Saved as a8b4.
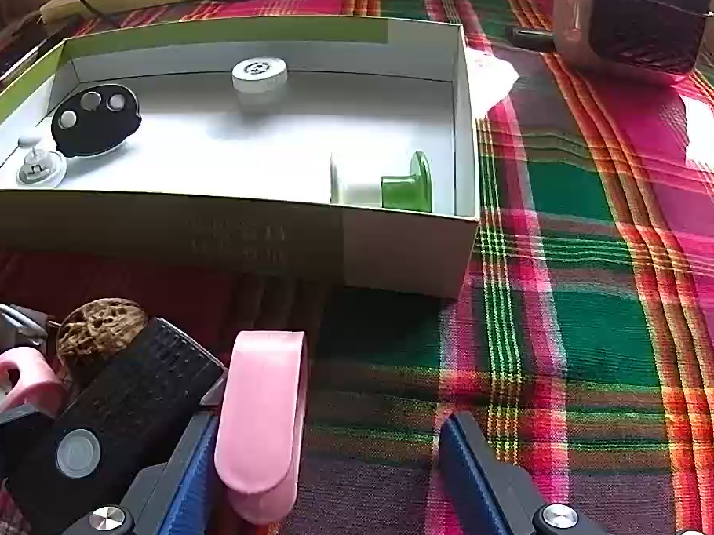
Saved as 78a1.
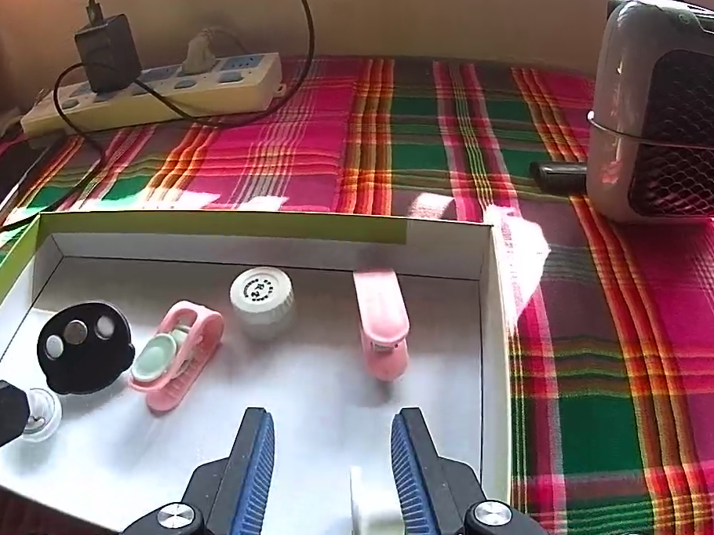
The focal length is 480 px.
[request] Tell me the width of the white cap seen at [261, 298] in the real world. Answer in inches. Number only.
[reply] 1
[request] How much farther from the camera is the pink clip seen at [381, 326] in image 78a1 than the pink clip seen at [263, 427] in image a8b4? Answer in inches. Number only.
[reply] 3
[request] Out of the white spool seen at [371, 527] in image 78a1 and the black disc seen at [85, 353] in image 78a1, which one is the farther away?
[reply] black disc
